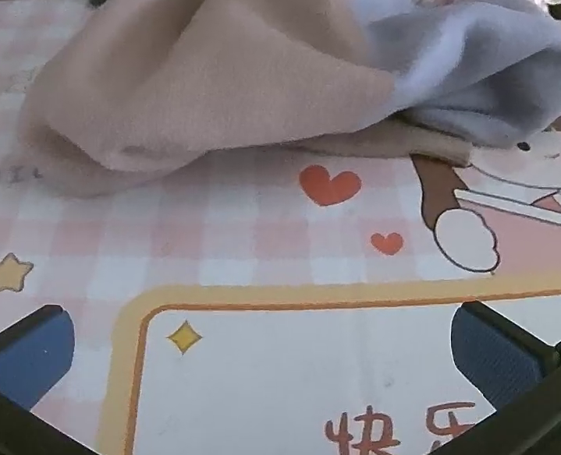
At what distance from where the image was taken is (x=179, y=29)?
302mm

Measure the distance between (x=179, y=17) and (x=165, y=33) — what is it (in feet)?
0.06

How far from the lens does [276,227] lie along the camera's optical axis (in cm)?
29.7

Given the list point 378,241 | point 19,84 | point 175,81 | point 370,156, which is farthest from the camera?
point 19,84

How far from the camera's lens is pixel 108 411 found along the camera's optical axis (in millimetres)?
220

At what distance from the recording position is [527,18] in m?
0.31

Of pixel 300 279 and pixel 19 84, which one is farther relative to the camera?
pixel 19 84

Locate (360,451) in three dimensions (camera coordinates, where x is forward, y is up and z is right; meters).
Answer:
(0.213, -0.087, 0.031)

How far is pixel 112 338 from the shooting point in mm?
245

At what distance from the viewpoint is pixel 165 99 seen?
25.4 centimetres

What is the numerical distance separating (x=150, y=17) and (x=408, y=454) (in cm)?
25.5

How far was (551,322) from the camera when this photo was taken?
25.6 cm

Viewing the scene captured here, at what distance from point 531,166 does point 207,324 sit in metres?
0.22

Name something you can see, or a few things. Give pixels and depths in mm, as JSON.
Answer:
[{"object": "pink checked cartoon mat", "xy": [537, 192], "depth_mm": 321}]

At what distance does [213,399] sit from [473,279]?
13.7cm

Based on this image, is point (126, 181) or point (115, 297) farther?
point (126, 181)

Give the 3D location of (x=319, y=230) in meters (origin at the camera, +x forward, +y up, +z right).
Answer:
(0.297, -0.002, 0.020)

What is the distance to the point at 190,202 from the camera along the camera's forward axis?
1.007ft
